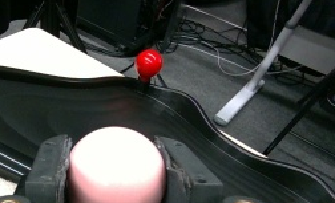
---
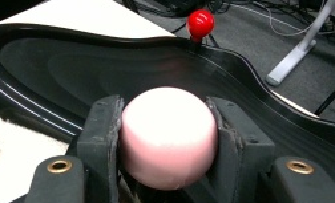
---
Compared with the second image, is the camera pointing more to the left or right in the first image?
right
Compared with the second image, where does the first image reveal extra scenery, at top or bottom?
top
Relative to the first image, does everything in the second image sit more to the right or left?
right
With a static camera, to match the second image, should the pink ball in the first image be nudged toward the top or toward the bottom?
toward the top
